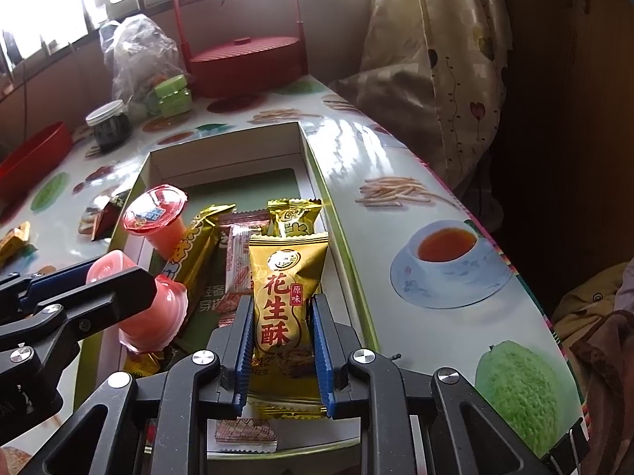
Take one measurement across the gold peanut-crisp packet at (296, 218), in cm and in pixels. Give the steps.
Physical size ≈ 2.9 cm
Edges: (271, 218), (316, 218)
Apparent size = 316 − 271 = 45 px
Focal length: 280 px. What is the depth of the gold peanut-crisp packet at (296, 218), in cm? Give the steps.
Depth = focal length × physical size / apparent size = 280 × 2.9 / 45 = 18.0 cm
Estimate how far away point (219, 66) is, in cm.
39.4
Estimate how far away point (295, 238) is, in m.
0.14
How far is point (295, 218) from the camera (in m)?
0.17
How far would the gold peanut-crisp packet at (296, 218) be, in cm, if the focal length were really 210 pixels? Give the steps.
Depth = focal length × physical size / apparent size = 210 × 2.9 / 45 = 13.5 cm
